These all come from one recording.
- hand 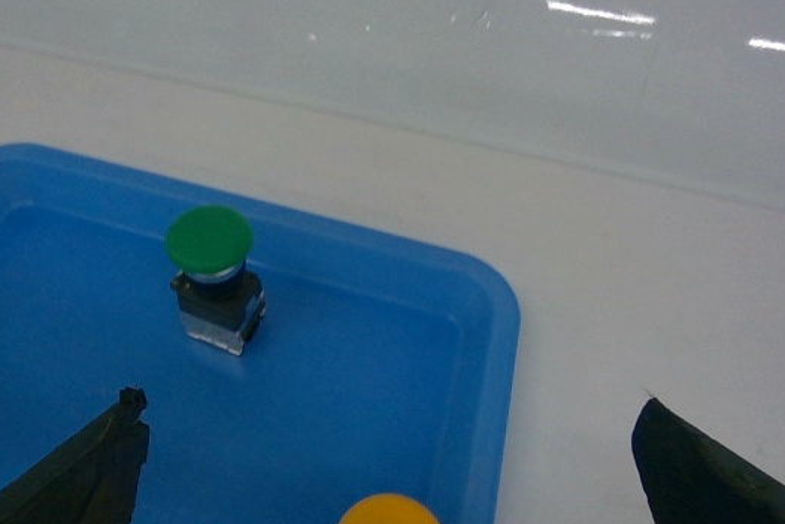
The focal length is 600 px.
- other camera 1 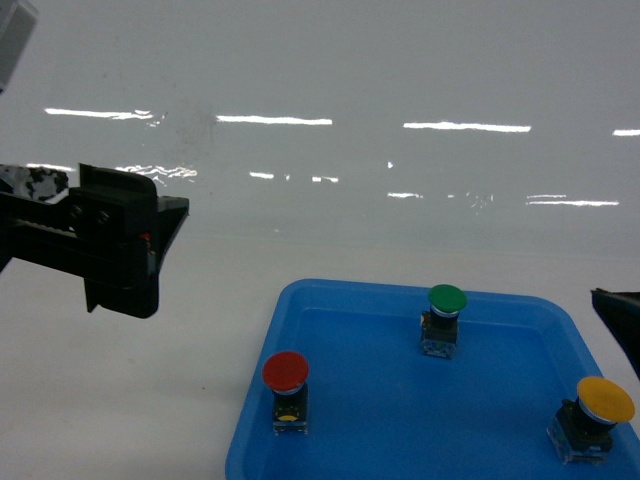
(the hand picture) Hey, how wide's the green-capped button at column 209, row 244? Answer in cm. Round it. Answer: Edge to edge, the green-capped button at column 209, row 244 spans 4 cm.
